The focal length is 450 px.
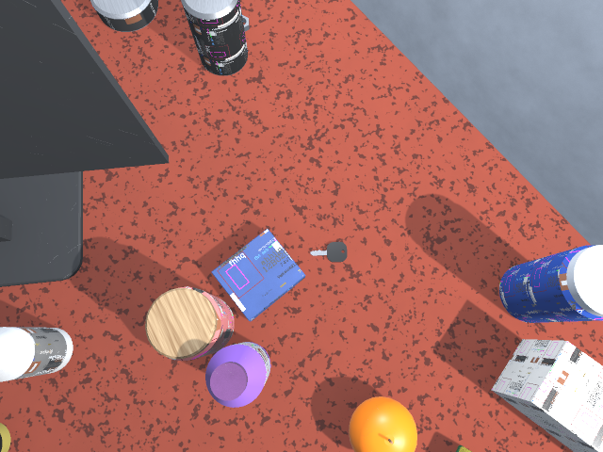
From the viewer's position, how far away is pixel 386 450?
0.449m

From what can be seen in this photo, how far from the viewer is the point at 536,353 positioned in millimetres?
491

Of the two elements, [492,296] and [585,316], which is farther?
[492,296]

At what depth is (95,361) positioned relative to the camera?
52.6 centimetres

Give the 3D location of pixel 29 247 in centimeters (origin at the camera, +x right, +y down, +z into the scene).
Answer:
(-33.2, 2.6, 54.5)

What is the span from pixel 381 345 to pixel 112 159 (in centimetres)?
36.2

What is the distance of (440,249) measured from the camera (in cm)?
56.6

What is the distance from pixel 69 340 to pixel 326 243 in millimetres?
328

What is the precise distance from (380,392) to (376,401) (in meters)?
0.048

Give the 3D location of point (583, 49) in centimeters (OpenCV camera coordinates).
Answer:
(29.5, -18.5, 46.6)

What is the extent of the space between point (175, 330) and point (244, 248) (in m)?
0.148

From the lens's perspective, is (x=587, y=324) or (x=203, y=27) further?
(x=587, y=324)

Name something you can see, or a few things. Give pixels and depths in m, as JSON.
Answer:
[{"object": "jar", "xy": [188, 324], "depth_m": 0.411}, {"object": "box", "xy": [258, 275], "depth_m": 0.525}, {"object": "bottle", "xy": [236, 375], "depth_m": 0.370}, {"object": "key", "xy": [334, 251], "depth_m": 0.559}]

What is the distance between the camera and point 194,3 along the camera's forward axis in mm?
500

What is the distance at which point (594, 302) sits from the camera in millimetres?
403

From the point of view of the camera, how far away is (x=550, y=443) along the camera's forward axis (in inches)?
20.34

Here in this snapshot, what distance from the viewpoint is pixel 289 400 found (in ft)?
1.708

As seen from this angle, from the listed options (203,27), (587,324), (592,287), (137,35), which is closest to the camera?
(592,287)
